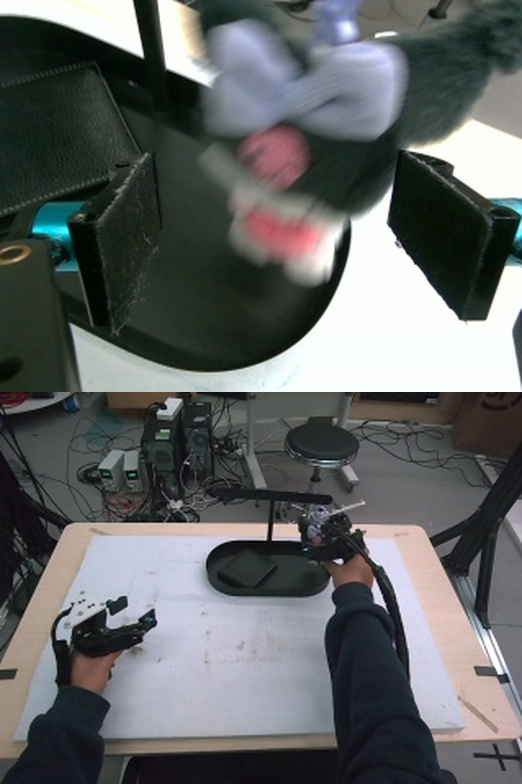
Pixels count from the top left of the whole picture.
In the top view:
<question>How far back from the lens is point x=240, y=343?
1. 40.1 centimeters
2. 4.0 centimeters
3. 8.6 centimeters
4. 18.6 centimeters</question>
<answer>4.</answer>
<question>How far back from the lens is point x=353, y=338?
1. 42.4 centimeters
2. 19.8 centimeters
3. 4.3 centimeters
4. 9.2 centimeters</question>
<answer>2.</answer>
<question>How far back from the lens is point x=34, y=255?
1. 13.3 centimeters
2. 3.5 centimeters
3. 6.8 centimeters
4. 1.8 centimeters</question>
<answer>3.</answer>
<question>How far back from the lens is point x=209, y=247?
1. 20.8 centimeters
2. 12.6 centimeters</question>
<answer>1.</answer>
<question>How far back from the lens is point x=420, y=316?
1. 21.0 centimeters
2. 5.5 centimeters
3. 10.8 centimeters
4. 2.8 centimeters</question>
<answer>1.</answer>
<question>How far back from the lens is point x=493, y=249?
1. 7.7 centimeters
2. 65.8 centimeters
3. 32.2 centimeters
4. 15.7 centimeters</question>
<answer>1.</answer>
